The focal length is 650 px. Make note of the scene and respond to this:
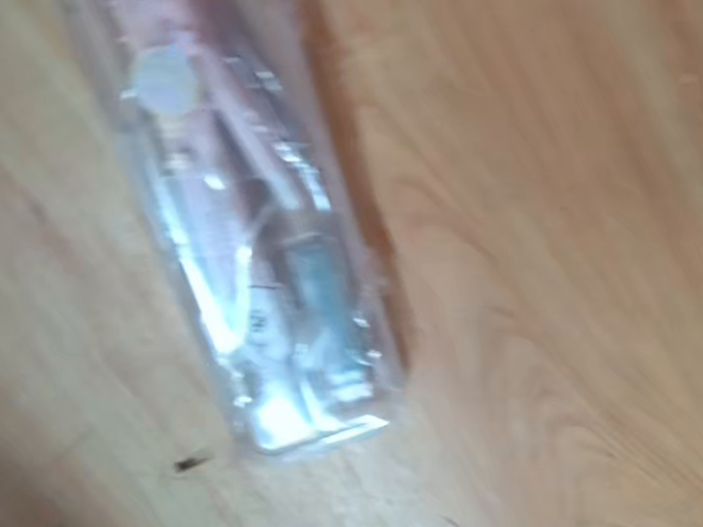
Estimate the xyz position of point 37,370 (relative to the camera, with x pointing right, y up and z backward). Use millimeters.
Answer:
(-79, -27, -201)

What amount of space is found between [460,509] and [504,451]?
0.023 meters

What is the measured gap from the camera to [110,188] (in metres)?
0.187

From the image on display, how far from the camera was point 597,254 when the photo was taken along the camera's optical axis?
0.177 meters

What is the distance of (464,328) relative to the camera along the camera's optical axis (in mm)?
187

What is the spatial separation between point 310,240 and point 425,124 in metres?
0.042

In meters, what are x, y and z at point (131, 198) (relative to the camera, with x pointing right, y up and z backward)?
(-0.052, 0.015, -0.187)

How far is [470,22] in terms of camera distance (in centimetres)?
16.7

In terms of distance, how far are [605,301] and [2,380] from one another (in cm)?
16.5

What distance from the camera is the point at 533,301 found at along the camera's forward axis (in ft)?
0.599

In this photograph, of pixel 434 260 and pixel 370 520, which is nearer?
pixel 434 260

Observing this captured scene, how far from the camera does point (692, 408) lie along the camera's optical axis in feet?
0.607

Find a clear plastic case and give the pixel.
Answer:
(209, 139)

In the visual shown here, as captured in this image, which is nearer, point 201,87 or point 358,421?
point 201,87

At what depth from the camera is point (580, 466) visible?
0.193 m

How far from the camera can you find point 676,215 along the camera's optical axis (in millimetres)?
172
